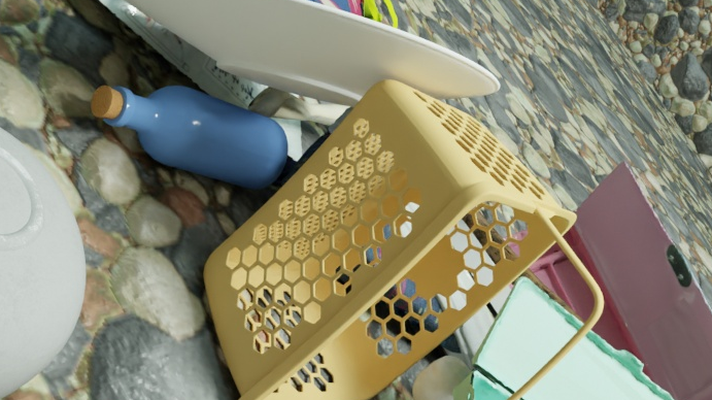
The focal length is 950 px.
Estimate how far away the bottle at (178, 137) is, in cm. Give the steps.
Opposite edges: (91, 101), (288, 158)
Physical size parallel to the image plane ≈ 12.3 cm
Size in pixels = √((288 - 91)² + (158 - 101)²) = 205 px
Distance = focal length × physical size / size in pixels = 950 × 12.3 / 205 = 57.0 cm
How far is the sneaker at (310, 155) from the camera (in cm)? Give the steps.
Opposite edges: (334, 120), (433, 359)
Physical size parallel to the image plane ≈ 18.1 cm
Size in pixels = √((433 - 334)² + (359 - 120)²) = 259 px
Distance = focal length × physical size / size in pixels = 950 × 18.1 / 259 = 66.4 cm
